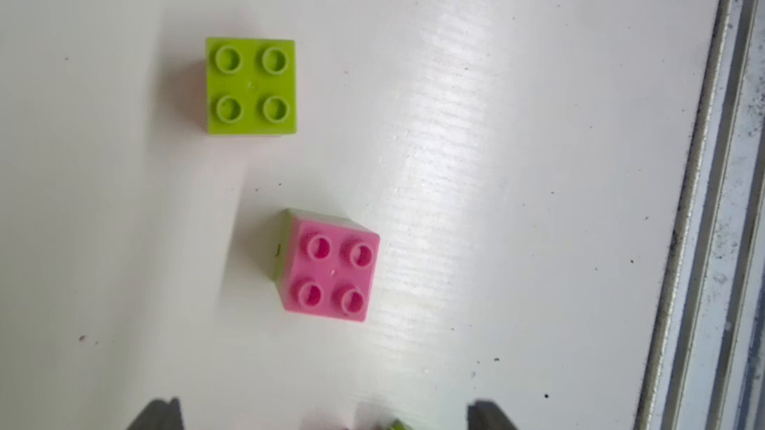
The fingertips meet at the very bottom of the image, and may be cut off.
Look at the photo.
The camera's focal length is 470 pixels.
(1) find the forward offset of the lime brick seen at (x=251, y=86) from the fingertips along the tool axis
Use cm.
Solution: Still 9.7 centimeters.
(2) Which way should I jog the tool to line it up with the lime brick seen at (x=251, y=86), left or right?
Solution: Left, judging by the image.
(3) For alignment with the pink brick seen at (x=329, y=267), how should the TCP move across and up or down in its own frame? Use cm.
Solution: It's 0.2 centimeters right and 2.4 centimeters down.
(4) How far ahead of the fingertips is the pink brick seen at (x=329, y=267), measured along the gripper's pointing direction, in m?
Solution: Still 0.076 meters.
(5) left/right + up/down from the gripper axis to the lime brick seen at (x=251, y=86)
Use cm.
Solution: It's 2.5 centimeters left and 3.4 centimeters up.
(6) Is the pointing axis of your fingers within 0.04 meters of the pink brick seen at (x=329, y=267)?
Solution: yes
